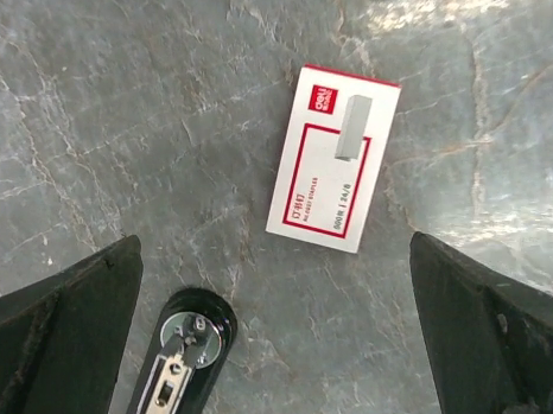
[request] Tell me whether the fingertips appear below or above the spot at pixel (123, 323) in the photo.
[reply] Above
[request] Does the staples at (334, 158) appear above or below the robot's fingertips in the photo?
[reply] Above
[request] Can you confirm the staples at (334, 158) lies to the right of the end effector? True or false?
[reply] True
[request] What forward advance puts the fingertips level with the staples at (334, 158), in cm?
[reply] 5 centimeters
